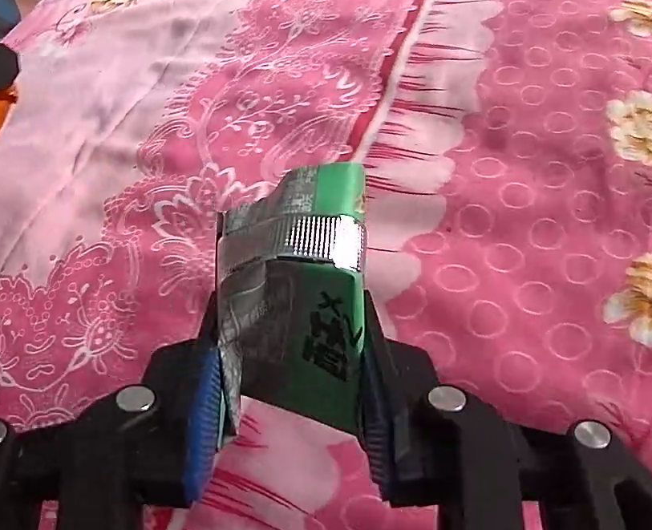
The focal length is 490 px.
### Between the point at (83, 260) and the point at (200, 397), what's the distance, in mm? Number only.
185

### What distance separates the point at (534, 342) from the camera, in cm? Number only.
15.3

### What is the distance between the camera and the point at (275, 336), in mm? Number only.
99

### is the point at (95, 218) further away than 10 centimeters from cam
yes

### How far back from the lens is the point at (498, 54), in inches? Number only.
9.1

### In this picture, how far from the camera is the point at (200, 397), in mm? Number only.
81

